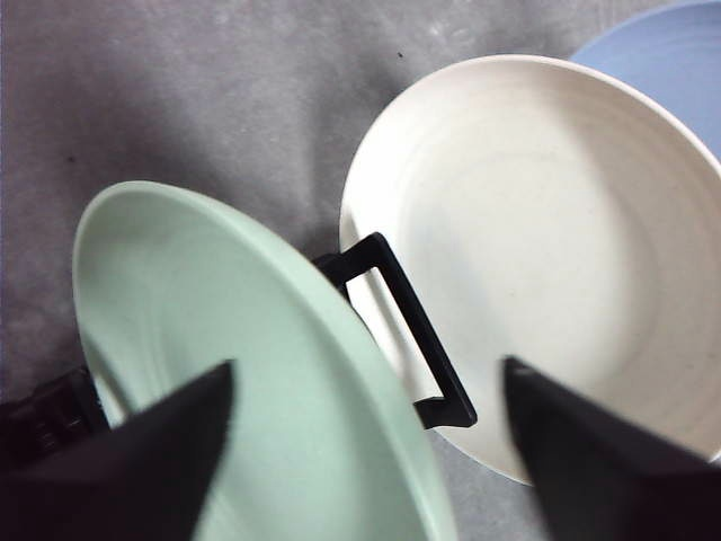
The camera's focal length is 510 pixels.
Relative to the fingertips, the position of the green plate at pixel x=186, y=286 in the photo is higher.
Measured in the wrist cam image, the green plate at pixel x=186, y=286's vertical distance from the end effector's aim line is 0.2 inches up.
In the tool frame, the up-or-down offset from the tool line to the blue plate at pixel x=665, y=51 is 3.4 inches up.
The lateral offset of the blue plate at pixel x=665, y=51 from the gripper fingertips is 6.8 inches right.
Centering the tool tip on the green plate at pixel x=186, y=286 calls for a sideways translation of 2.4 inches left.
